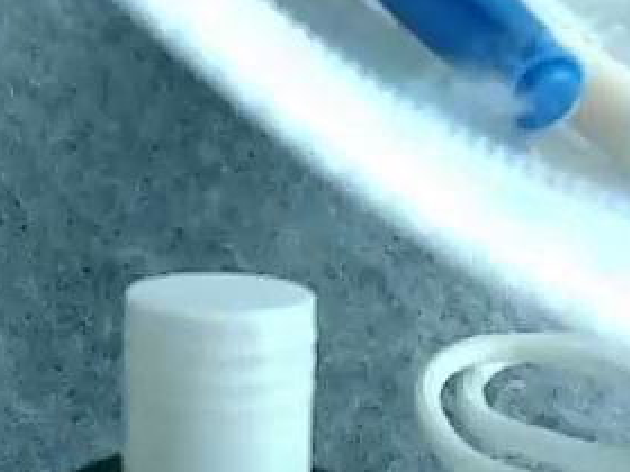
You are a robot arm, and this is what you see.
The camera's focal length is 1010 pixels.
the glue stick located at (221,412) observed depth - 101 millimetres
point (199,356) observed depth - 100 millimetres
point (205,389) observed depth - 101 millimetres
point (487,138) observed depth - 256 millimetres
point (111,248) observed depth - 233 millimetres
